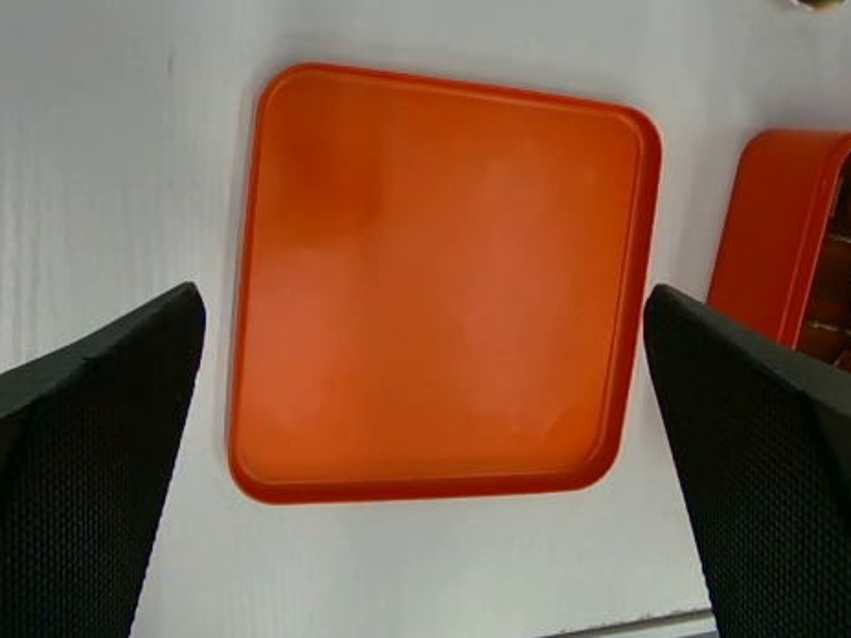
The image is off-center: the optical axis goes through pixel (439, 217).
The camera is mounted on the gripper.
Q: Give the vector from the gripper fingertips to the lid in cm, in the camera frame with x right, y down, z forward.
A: (0.7, -1.1, 17.0)
